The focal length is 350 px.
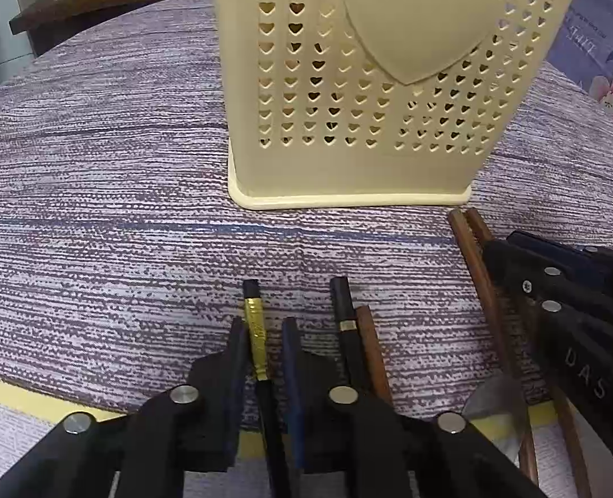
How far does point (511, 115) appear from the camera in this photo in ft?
0.429

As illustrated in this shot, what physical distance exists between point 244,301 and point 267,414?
0.044m

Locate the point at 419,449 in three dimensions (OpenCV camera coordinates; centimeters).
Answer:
(2.7, 4.5, 6.7)

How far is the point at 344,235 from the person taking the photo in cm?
15.8

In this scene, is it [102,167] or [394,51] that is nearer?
[394,51]

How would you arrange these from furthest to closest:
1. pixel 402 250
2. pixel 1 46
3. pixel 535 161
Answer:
pixel 1 46
pixel 535 161
pixel 402 250

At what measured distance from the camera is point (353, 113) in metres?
0.127

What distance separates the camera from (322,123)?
129 millimetres

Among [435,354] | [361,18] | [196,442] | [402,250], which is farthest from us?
[402,250]

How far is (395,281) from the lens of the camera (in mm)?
148

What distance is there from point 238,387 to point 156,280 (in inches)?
2.83

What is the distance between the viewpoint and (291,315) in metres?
0.134

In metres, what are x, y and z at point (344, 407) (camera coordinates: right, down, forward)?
(0.009, 0.036, 0.074)

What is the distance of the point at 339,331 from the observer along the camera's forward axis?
5.00 inches

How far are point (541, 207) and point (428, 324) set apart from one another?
0.126 metres

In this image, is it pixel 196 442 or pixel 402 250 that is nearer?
pixel 196 442

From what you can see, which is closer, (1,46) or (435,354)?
(435,354)

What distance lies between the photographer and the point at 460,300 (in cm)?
14.6

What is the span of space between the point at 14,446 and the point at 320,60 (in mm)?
184

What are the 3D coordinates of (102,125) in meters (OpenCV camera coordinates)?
(-0.129, -0.080, 0.187)

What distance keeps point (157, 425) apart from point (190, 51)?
0.933 feet

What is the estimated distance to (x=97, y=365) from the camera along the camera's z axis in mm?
111

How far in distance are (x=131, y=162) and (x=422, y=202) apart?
157mm
